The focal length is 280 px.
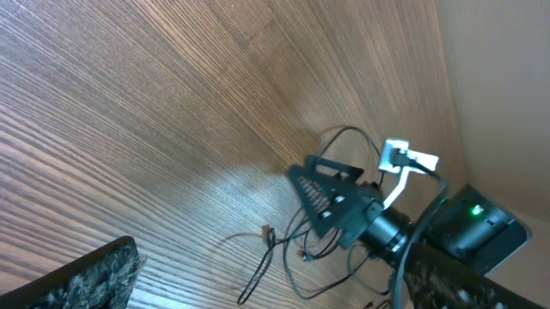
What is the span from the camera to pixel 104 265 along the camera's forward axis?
0.08 metres

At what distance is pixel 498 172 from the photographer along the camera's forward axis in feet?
2.46

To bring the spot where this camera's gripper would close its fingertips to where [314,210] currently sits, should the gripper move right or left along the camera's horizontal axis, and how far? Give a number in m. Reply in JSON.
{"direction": "right", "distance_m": 0.040}

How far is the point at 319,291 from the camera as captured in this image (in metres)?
0.53

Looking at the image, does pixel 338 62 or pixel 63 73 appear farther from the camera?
pixel 338 62

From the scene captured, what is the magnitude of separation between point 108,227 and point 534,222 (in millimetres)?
1081

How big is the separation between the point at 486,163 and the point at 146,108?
85.8 centimetres

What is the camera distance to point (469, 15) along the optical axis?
1.515ft

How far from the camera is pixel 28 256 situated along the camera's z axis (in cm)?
23.2

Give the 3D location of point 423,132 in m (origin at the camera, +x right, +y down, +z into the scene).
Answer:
(0.314, -0.048, 0.589)

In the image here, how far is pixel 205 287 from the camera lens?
35.9 cm

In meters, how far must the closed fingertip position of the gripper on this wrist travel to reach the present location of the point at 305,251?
0.40

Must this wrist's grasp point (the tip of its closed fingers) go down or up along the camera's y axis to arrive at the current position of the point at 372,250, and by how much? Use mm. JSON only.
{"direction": "down", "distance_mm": 71}

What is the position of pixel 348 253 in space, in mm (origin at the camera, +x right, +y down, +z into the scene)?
(146, 197, 555)

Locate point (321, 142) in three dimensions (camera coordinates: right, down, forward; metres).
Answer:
(0.067, -0.019, 0.406)

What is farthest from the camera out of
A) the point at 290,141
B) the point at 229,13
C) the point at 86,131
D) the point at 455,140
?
the point at 455,140

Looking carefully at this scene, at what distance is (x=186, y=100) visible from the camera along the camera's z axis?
271 millimetres

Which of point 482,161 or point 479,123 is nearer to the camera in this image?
point 479,123

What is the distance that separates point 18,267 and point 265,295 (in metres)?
0.32

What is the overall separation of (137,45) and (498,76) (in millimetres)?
613

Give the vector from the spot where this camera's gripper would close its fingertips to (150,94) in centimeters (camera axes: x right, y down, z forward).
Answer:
(-11.1, -8.8, 15.5)

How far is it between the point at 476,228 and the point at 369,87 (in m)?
0.25

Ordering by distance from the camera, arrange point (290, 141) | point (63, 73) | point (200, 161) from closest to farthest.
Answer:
1. point (63, 73)
2. point (200, 161)
3. point (290, 141)

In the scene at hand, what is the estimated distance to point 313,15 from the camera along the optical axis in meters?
0.33

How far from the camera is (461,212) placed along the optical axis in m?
0.27

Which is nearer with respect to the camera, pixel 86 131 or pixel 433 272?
pixel 433 272

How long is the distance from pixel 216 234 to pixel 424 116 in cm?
47.8
